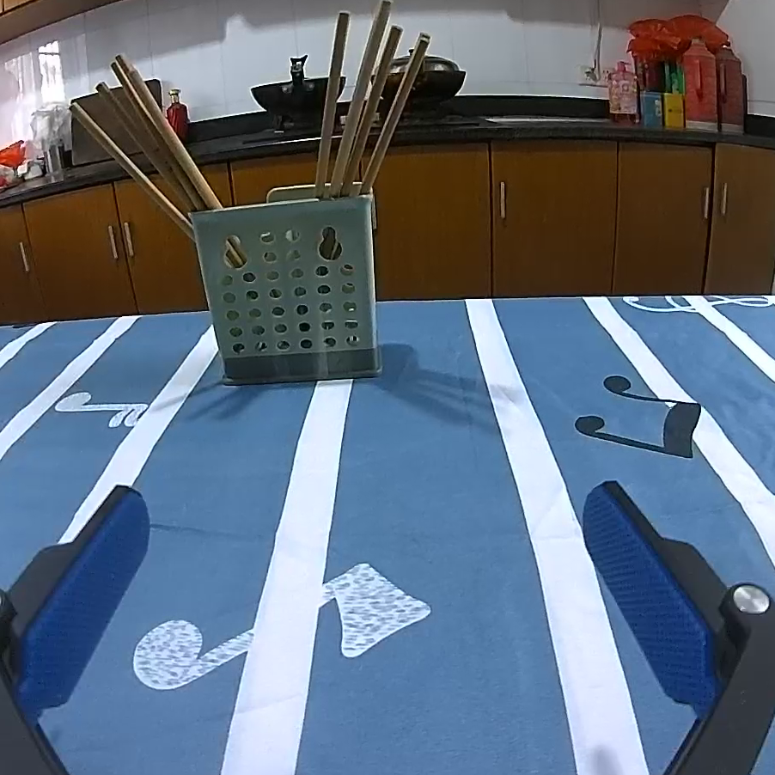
[request] In which direction, right or left, would the black music note travel across the frame if it were taken away from the middle?
[reply] right
[request] Which way should I slide the crop box to centre the black music note, left or right?
[reply] right
